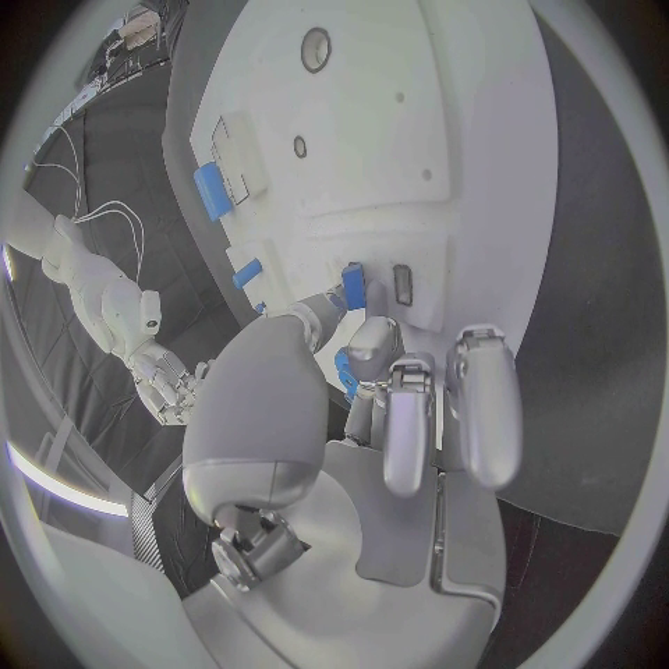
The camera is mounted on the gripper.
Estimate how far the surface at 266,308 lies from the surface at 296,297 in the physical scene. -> 82 millimetres
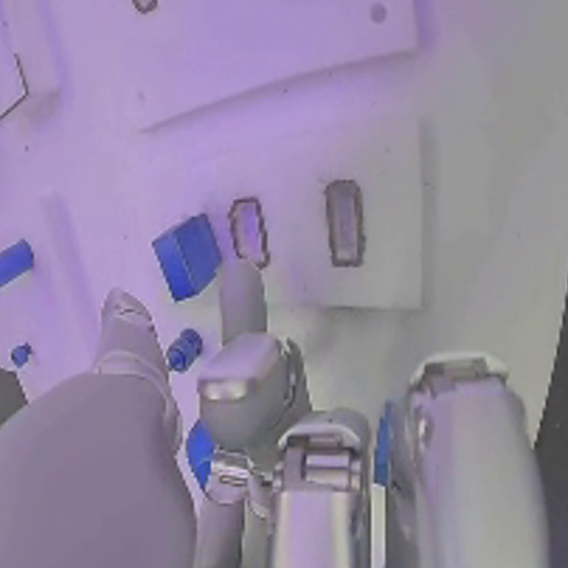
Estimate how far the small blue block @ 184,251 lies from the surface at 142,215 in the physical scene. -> 45 millimetres
